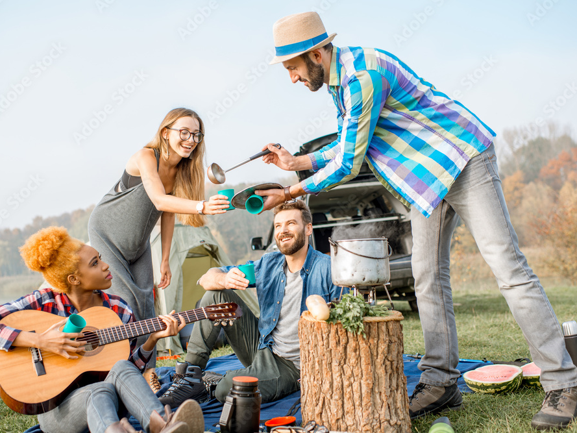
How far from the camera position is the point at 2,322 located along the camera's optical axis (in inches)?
96.5

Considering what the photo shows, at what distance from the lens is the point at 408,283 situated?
624cm

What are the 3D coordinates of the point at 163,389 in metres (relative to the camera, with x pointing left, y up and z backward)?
(0.90, -1.24, -3.31)

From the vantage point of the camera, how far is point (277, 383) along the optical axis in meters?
3.04

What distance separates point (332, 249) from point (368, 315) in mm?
465

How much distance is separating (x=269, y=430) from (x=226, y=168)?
5.73ft

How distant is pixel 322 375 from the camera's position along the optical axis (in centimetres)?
237

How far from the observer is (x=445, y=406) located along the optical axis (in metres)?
2.69

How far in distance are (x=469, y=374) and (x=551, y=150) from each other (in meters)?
23.7

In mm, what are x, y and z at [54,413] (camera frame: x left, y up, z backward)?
(1202, -1011, -2351)

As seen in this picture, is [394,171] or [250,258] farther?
[250,258]

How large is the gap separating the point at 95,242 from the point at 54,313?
0.76 metres

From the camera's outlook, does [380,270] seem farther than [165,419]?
Yes

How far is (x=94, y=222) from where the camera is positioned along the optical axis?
3335 mm

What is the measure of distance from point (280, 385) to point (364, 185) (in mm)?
3768

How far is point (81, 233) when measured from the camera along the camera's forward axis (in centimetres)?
1479

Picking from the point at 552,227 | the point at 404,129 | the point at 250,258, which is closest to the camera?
the point at 404,129

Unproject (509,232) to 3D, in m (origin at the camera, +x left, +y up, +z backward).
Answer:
(-1.13, -0.08, -2.36)

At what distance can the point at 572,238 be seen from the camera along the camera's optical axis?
12.0 m

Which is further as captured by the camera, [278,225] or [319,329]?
[278,225]

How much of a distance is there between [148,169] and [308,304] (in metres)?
1.52

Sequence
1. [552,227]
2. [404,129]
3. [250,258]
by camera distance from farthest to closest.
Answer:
[250,258], [552,227], [404,129]

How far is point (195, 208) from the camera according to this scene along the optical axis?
294 centimetres
